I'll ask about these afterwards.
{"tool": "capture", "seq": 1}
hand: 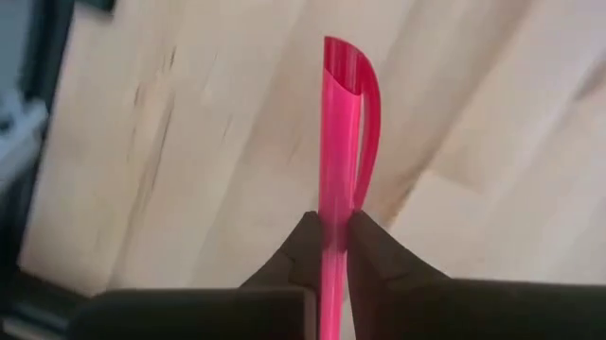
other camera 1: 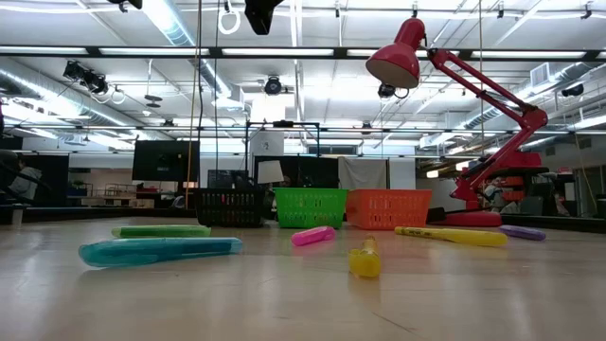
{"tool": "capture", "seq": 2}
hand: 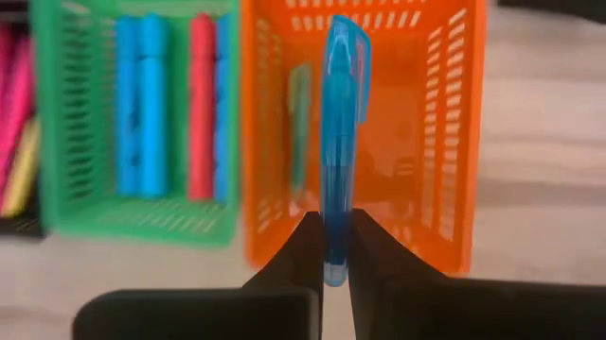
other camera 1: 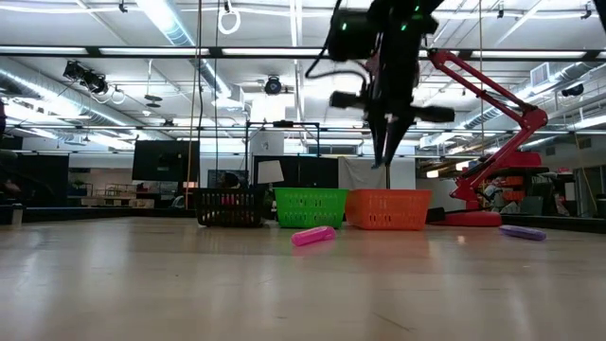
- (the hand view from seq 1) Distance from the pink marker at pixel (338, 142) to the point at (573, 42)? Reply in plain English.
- ~140 mm
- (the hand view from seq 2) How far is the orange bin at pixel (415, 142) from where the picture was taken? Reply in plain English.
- It's about 199 mm away.
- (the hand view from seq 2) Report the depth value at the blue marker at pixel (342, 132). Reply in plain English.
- Its depth is about 93 mm.
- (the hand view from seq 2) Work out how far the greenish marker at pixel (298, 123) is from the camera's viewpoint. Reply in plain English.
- The camera is 206 mm from the greenish marker at pixel (298, 123).
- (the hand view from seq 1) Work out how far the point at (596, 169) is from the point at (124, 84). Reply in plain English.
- I'd say 250 mm.
